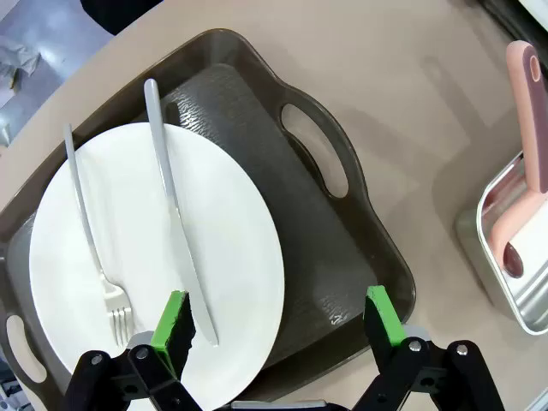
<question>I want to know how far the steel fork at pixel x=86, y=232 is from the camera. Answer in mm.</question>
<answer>Roughly 249 mm.</answer>
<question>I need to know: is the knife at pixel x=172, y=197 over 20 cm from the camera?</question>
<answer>Yes.</answer>
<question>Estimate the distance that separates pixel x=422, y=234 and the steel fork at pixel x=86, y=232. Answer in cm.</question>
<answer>Roughly 29.1 cm.</answer>
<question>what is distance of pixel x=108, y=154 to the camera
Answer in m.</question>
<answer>Roughly 0.249 m.</answer>
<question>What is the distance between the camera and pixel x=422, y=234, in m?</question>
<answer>Roughly 0.232 m.</answer>
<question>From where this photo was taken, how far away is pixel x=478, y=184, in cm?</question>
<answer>Roughly 22.9 cm.</answer>
